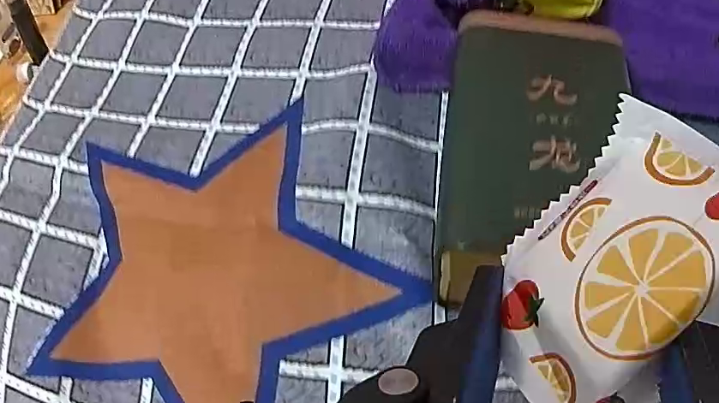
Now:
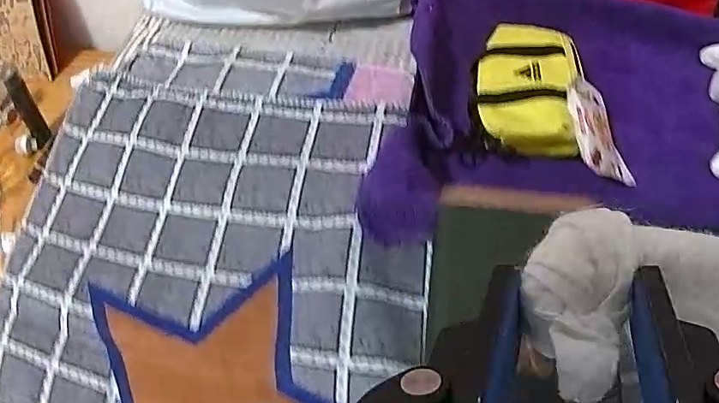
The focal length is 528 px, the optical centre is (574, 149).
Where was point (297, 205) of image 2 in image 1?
[310, 60]
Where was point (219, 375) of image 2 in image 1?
[217, 219]
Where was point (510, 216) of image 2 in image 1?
[534, 39]
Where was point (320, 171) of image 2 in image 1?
[335, 30]
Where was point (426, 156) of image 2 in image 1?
[443, 9]
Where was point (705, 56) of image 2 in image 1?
out of view
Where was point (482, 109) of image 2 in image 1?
out of view
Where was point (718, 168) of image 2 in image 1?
out of view
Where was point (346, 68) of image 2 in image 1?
out of view
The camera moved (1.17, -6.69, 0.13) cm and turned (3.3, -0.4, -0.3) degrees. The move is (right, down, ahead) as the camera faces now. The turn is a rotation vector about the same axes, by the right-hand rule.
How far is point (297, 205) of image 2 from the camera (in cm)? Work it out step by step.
Match in image 1: (310, 60)
Lens distortion: too large to triangulate
Estimated depth ≈ 26.7 cm
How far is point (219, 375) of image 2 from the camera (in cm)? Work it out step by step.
Match in image 1: (217, 219)
Lens distortion: too large to triangulate
Estimated depth ≈ 19.5 cm
